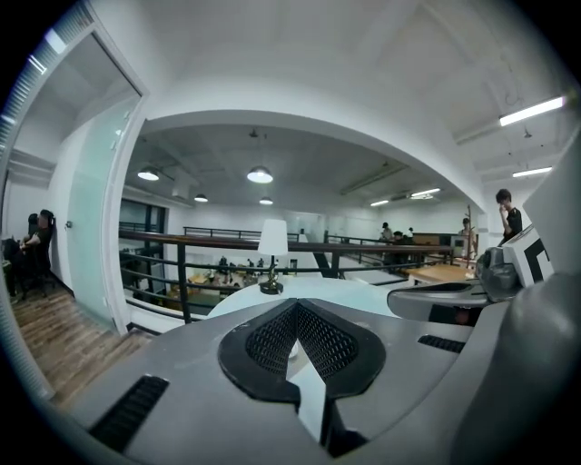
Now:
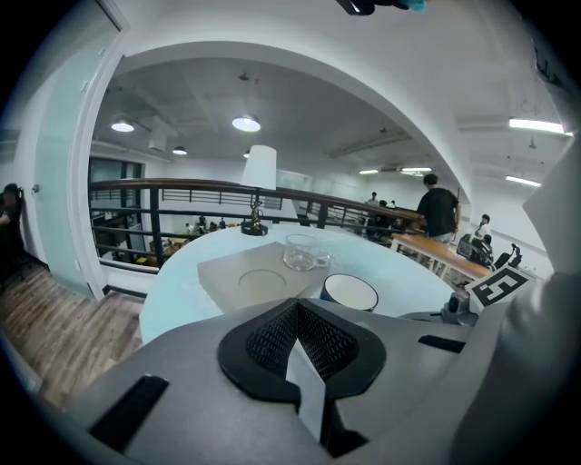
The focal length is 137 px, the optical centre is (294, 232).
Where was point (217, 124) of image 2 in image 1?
[234, 173]
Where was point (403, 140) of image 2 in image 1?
[407, 168]
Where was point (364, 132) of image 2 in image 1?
[368, 167]
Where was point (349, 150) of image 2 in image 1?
[357, 185]
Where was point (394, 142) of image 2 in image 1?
[398, 170]
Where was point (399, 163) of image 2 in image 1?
[408, 189]
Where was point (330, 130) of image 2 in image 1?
[337, 170]
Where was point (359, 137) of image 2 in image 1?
[364, 172]
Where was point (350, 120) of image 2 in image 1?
[354, 158]
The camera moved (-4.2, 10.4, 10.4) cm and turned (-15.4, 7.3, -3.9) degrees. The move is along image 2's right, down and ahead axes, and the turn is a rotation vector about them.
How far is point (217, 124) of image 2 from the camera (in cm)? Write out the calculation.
Match in image 1: (234, 173)
Lens distortion: too large to triangulate
Depth ≈ 331.5 cm
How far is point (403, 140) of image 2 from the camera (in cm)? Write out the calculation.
Match in image 1: (407, 168)
Lens distortion: too large to triangulate
Depth ≈ 291.5 cm
